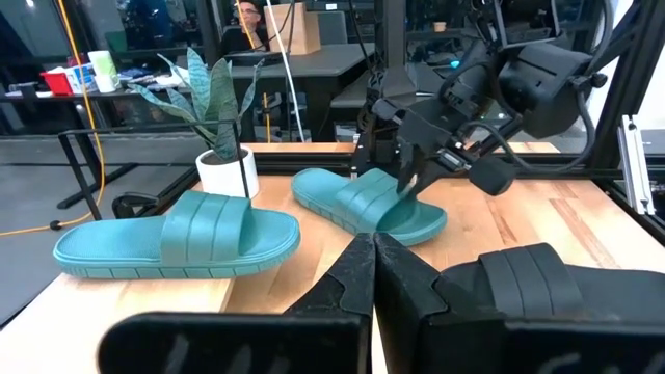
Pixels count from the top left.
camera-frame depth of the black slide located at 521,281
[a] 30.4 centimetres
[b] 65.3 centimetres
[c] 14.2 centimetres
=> a
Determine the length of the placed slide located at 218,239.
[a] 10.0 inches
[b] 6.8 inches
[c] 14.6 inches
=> a
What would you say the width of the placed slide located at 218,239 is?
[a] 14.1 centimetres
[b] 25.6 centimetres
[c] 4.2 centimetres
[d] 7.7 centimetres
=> d
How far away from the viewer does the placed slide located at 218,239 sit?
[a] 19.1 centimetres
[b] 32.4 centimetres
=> b
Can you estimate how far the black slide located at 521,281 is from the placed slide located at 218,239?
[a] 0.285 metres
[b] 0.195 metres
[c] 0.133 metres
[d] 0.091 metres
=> a
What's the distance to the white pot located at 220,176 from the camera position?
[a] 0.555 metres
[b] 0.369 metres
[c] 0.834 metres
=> a
